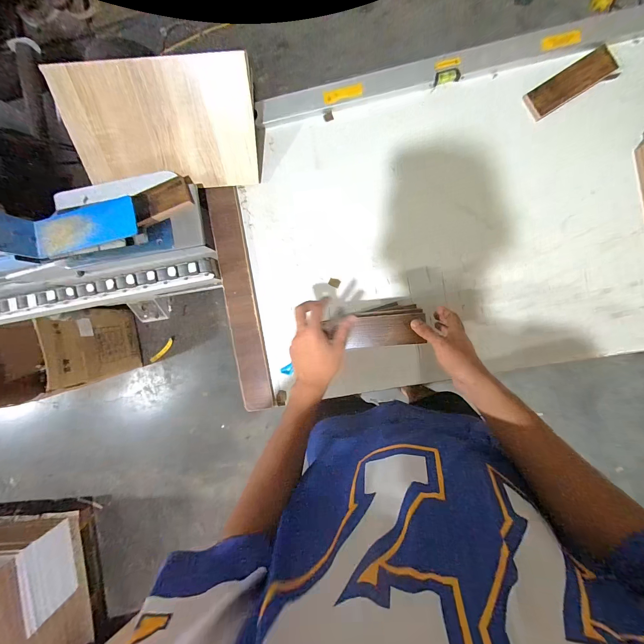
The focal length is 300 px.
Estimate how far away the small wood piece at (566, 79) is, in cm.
62.4
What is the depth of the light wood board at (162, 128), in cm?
63.0
